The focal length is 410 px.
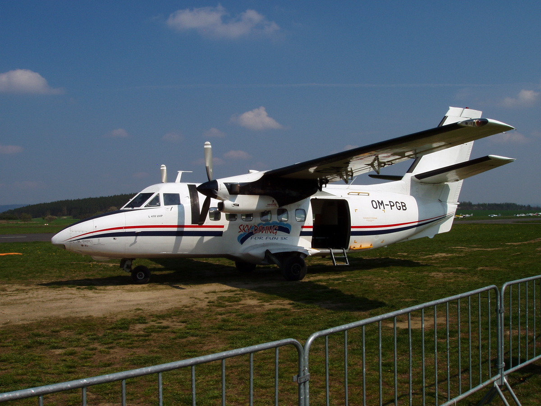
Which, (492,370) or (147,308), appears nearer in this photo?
(492,370)

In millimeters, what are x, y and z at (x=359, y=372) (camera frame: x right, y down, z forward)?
(1095, 2076, 5035)

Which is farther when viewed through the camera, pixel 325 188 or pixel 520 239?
pixel 520 239

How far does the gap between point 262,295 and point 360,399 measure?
5.95 m

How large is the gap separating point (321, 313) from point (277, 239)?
509cm

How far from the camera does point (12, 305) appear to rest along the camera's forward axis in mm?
9203

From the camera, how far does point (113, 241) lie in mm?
11430

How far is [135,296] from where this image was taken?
10.3 metres

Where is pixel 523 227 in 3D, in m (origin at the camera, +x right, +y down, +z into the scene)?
(24.42, 2.33, 39.72)

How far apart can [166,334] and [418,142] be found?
254 inches

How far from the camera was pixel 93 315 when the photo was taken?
8242mm

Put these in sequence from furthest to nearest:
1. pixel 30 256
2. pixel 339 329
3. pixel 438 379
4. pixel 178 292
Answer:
pixel 30 256 → pixel 178 292 → pixel 438 379 → pixel 339 329

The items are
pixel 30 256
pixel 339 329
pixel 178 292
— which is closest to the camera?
pixel 339 329

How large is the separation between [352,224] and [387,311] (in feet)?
20.1

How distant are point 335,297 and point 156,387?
5763 mm

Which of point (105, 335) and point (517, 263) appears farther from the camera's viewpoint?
point (517, 263)

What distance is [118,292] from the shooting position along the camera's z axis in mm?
10789

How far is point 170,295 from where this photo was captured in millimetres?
10320

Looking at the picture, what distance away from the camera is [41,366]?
539 centimetres

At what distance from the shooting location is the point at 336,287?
36.2 feet

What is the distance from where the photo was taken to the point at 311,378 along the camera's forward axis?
4914 mm

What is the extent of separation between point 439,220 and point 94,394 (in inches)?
559

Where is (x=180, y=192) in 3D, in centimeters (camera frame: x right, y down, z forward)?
(-269, -30, 1230)
